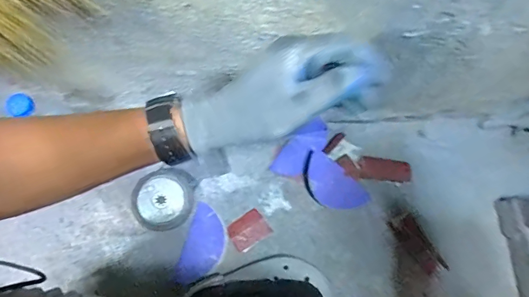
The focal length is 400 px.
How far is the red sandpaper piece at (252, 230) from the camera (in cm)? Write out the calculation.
Opposite edges: (232, 242), (265, 218)
Actual size: about 7.6 cm
Apparent size = sqrt((265 - 232)^2 + (242 - 218)^2) = 41 px
Depth = focal length * actual size / apparent size = 400 * 7.6 / 41 = 74.1 cm
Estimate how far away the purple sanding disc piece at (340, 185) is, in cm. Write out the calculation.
Opposite edges: (309, 151), (367, 202)
Actual size: about 14.4 cm
Apparent size = sqrt((367 - 309)^2 + (202 - 151)^2) = 77 px
Depth = focal length * actual size / apparent size = 400 * 14.4 / 77 = 74.8 cm
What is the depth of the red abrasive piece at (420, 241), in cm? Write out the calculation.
Opposite edges: (396, 215), (435, 272)
Actual size: about 12.7 cm
Apparent size = sqrt((435 - 396)^2 + (272 - 215)^2) = 69 px
Depth = focal length * actual size / apparent size = 400 * 12.7 / 69 = 73.6 cm
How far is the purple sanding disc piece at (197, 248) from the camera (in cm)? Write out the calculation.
Opposite edges: (210, 206), (182, 284)
Actual size: about 15.1 cm
Apparent size = sqrt((210 - 182)^2 + (284 - 206)^2) = 83 px
Depth = focal length * actual size / apparent size = 400 * 15.1 / 83 = 72.8 cm
